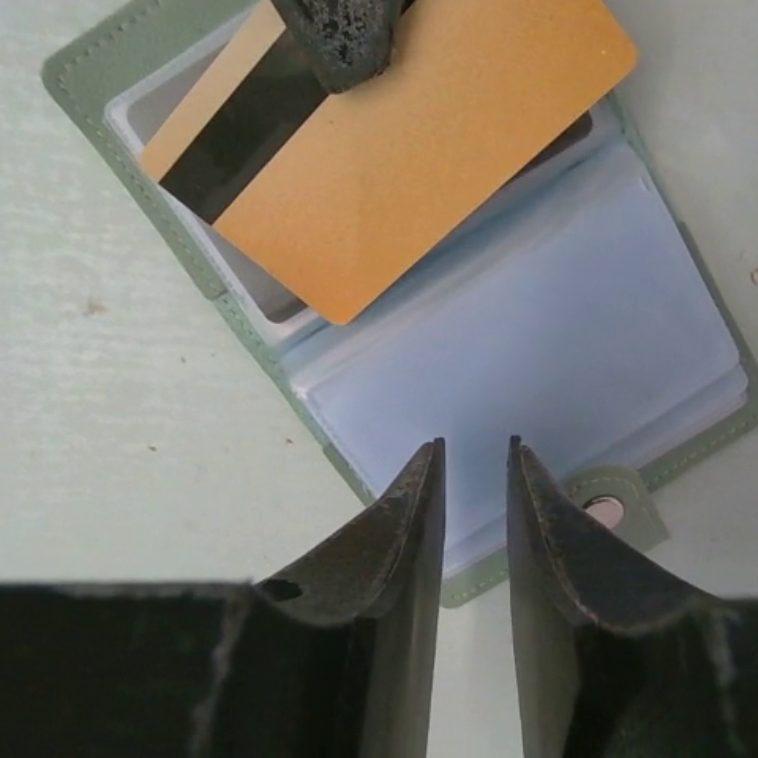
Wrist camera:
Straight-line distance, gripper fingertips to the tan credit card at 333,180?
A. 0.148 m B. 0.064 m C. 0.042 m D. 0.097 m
B.

